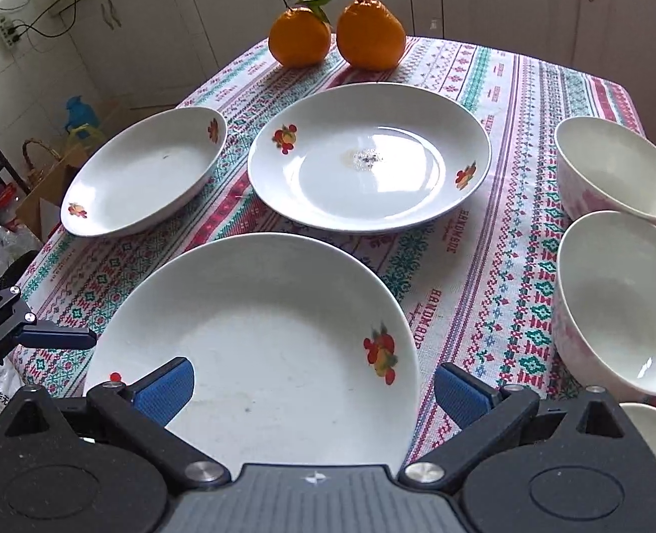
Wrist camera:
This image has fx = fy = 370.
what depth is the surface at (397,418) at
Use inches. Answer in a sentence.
The surface at (397,418) has a depth from the camera of 6.0 inches.

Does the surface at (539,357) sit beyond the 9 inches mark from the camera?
no

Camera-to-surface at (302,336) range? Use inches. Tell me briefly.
The surface at (302,336) is at a depth of 8.4 inches.

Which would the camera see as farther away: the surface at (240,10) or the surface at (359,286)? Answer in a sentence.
Given the surface at (240,10) and the surface at (359,286), the farther one from the lens is the surface at (240,10).

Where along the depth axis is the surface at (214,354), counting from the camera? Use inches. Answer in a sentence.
Measured from the camera, the surface at (214,354) is 8.4 inches away.

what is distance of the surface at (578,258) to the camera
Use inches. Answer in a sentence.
The camera is separated from the surface at (578,258) by 6.9 inches.

